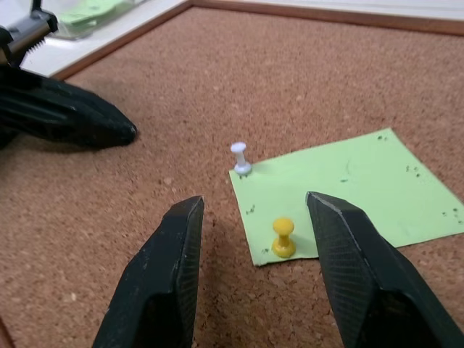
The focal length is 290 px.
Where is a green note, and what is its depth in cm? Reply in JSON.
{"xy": [370, 170], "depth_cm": 11.9}
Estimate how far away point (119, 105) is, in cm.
18.8
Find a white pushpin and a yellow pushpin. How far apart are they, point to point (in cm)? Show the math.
White pushpin: pixel (242, 168), depth ≈ 12.7 cm
Yellow pushpin: pixel (284, 248), depth ≈ 9.8 cm
Difference in the image plane ≈ 3.1 cm
Depth difference = 12.7 - 9.8 = 2.9 cm
Straight-line distance = √(difference in the image plane² + depth difference²) = √(3.1² + 2.9²) = 4.2 cm
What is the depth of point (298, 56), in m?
0.19
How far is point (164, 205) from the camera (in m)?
0.12
